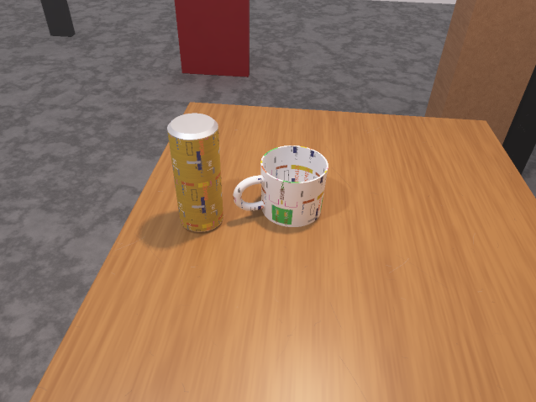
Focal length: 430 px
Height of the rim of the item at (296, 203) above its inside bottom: 6.1 cm
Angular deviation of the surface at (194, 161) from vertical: 0 degrees
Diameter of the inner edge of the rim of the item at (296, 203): 7.7 cm
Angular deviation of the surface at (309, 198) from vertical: 2 degrees
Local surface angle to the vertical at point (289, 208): 2 degrees
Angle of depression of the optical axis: 39 degrees
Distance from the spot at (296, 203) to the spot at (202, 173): 11.5 cm
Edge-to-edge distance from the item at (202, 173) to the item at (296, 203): 1.3 cm
